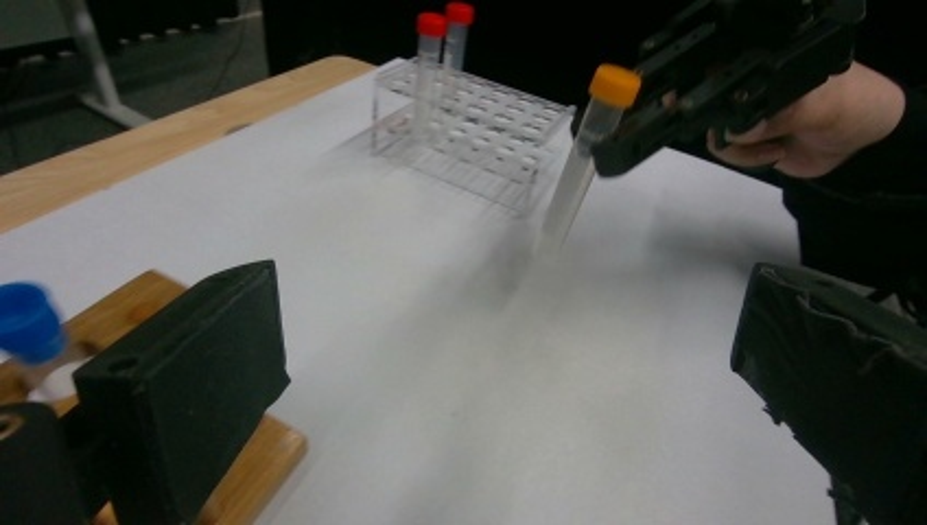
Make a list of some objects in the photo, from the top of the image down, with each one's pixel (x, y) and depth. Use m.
red-capped test tube: [431, 27], 0.352 m
clear test tube rack: [493, 141], 0.373 m
wooden block: [274, 451], 0.208 m

